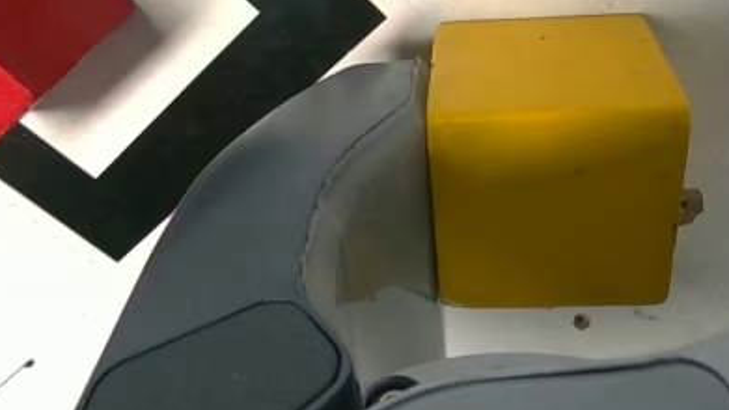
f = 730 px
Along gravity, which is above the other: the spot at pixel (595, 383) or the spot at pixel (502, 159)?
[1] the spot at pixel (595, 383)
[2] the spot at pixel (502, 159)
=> 1
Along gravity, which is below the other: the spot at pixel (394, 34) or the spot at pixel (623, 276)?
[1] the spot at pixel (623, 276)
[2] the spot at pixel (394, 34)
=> 2
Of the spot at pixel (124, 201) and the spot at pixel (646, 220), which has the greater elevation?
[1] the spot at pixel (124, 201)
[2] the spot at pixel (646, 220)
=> 2
